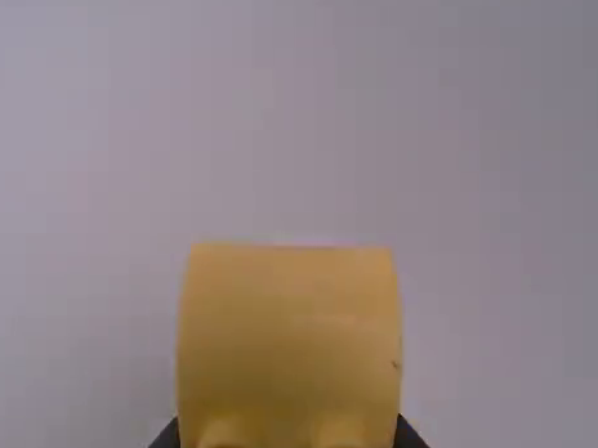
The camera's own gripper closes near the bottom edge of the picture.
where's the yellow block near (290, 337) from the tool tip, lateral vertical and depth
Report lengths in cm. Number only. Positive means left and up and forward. [0.0, 2.9, -0.7]
